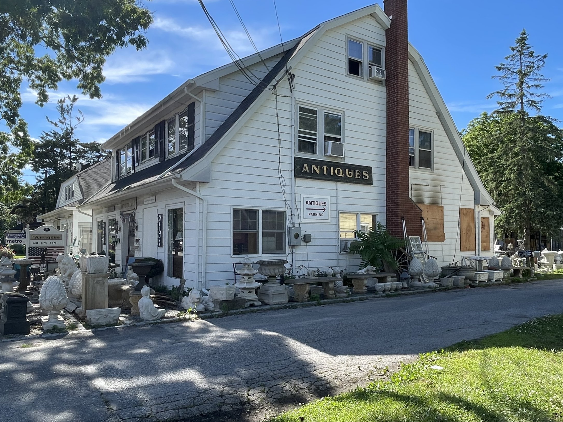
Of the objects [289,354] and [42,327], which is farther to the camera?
[42,327]

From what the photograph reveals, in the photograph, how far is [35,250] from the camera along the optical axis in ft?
52.9

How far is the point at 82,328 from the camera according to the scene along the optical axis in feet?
24.8

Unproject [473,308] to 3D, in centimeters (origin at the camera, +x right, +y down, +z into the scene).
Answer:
(430, 218, 972)

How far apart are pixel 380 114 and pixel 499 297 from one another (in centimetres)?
676

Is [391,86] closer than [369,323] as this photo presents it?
No

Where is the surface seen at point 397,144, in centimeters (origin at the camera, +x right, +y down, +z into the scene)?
(377, -217, 1426)

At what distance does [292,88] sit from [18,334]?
9.13 meters

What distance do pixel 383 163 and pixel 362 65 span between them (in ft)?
10.8

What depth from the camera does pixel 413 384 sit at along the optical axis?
4.60m

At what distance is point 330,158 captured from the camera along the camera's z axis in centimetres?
1320

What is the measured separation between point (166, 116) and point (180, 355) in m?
9.45

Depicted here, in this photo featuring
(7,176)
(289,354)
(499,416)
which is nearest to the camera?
(499,416)

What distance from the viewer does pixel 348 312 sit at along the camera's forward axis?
364 inches

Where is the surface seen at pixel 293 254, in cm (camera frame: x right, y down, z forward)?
(33, 122, 1210)

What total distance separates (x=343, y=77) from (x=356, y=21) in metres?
2.02

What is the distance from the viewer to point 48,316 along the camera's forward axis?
25.5 feet

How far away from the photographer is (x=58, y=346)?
6316 millimetres

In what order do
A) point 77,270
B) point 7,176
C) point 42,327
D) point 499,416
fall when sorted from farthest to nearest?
point 7,176 → point 77,270 → point 42,327 → point 499,416

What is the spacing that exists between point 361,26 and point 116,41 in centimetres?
792

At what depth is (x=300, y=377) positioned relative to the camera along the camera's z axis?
4.99 m

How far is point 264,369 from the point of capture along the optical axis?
525cm

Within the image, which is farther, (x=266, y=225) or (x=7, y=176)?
(x=7, y=176)
